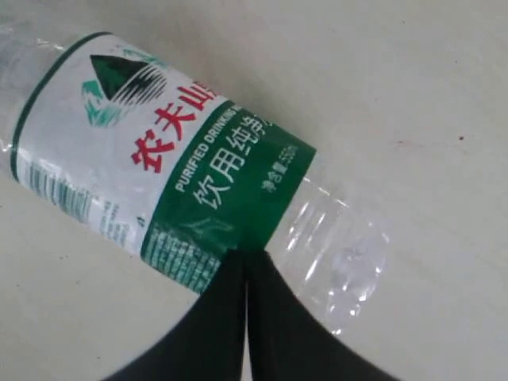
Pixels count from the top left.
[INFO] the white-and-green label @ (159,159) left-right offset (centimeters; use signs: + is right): -2.8
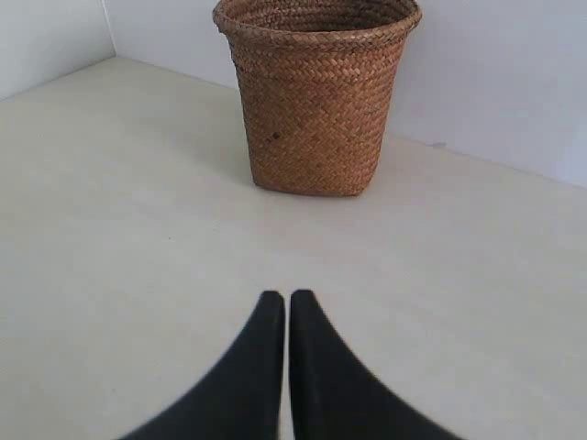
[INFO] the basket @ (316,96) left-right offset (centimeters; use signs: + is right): 3.5
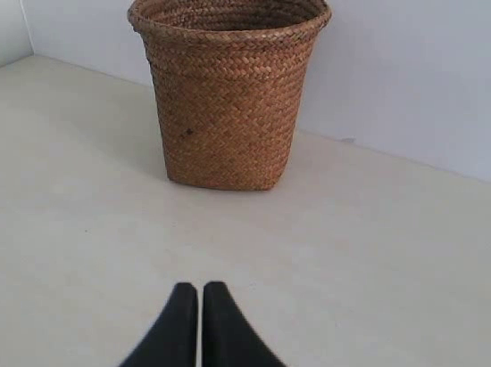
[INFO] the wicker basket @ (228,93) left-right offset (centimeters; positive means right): 3.5
